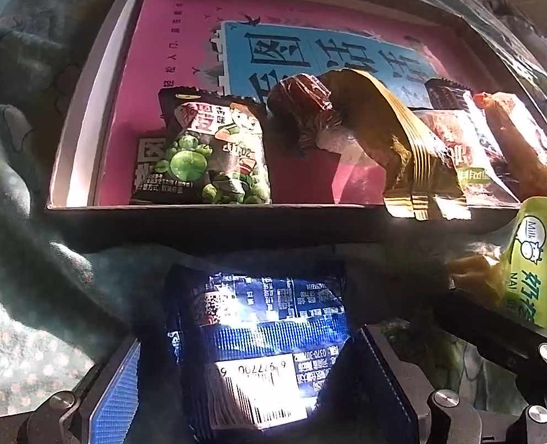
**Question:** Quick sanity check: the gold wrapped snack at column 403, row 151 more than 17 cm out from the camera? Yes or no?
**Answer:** No

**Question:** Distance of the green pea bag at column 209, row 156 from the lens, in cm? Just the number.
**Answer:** 12.1

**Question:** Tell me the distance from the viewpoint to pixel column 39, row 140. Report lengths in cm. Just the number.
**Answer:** 12.9

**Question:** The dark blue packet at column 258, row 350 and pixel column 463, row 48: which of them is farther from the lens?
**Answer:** pixel column 463, row 48

